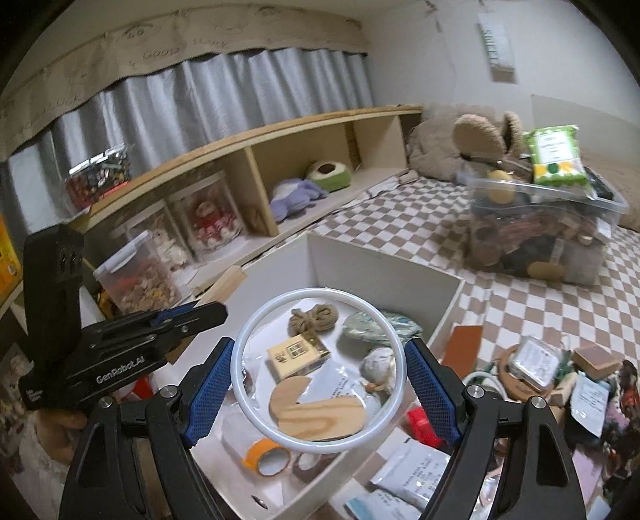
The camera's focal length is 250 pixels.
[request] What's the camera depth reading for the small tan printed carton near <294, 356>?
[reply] Looks like 12.3 in.
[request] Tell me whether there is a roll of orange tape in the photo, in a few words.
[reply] Yes, there is.
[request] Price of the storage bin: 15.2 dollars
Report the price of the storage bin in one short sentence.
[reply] The storage bin costs 15.2 dollars.
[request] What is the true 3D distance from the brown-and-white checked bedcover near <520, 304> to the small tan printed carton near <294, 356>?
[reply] The distance is about 15.3 in.
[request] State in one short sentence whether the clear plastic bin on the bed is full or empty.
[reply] The clear plastic bin is full.
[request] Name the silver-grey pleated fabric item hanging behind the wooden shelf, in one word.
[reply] Curtain
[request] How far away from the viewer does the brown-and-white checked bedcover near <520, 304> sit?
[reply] It's roughly 13.0 in from the lens.
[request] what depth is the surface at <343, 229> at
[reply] 25.6 in, roughly.
